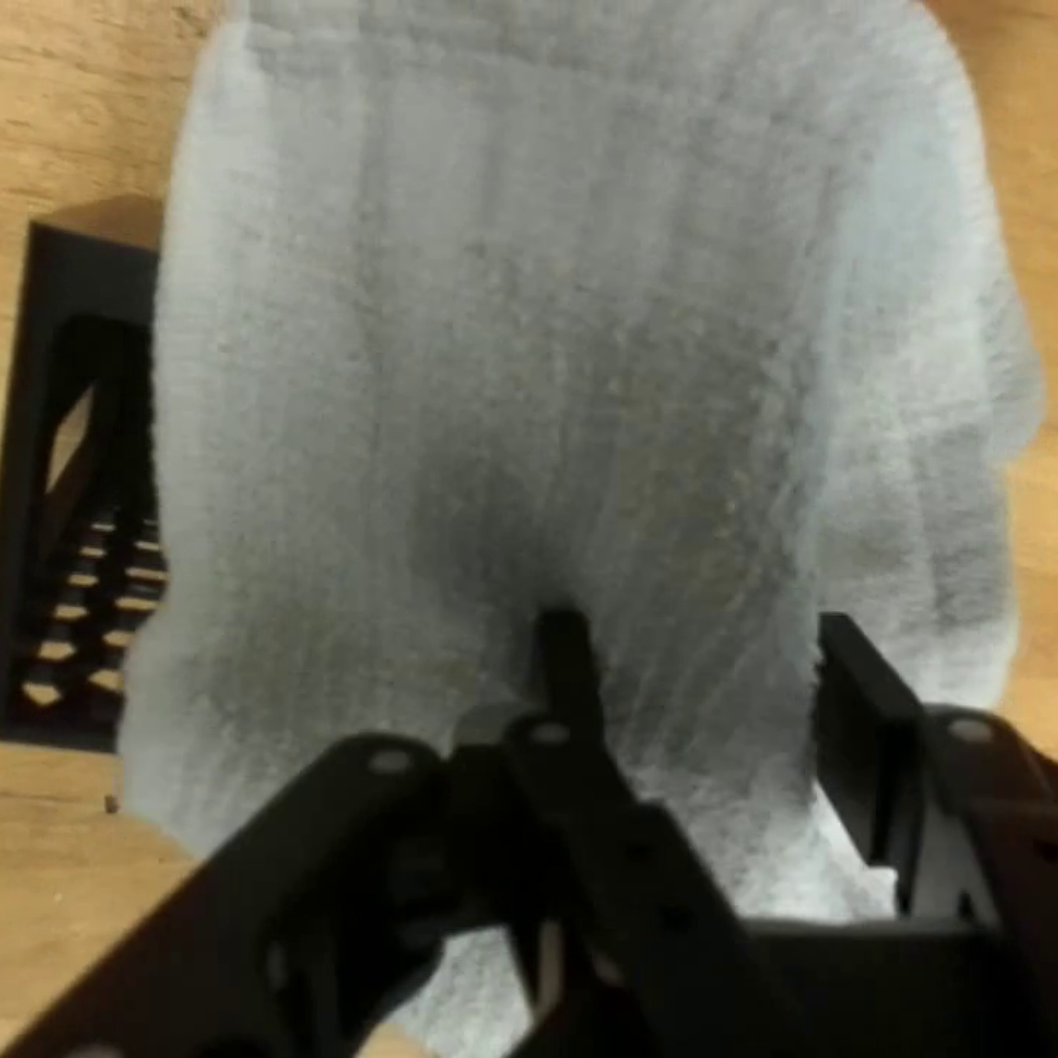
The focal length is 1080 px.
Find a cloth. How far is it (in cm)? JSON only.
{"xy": [500, 338], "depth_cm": 13.7}
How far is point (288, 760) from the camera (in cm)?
15.3
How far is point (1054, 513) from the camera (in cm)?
35.7
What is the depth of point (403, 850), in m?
0.112
